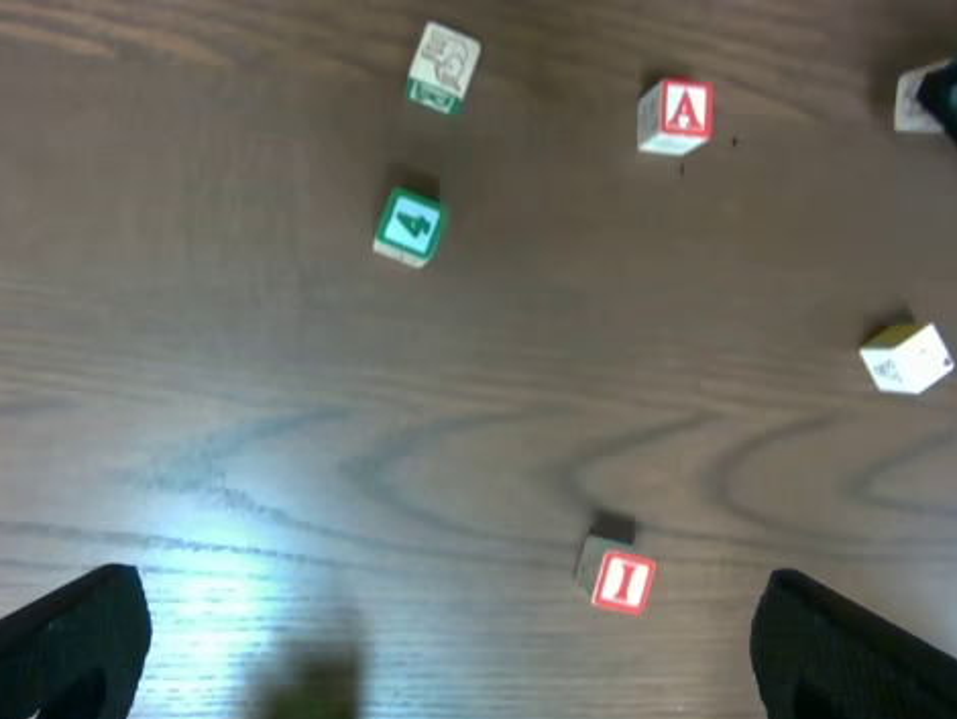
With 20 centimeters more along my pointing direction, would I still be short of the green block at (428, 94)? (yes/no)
yes

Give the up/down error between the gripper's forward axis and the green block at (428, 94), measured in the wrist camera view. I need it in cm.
Roughly 4.8 centimeters up.

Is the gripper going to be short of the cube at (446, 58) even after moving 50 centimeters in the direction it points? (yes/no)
no

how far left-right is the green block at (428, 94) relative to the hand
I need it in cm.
Should be 0.9 centimeters to the left.

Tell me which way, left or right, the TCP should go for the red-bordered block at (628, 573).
Right, judging by the image.

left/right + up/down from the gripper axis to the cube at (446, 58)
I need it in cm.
Move 0.1 centimeters to the right and 6.6 centimeters up to align with the cube at (446, 58).

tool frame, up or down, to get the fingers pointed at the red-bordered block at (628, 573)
To aim directly at the red-bordered block at (628, 573), the end effector must shift, in its own frame, down.

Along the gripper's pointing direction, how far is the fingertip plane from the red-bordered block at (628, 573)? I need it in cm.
20.1 centimeters.

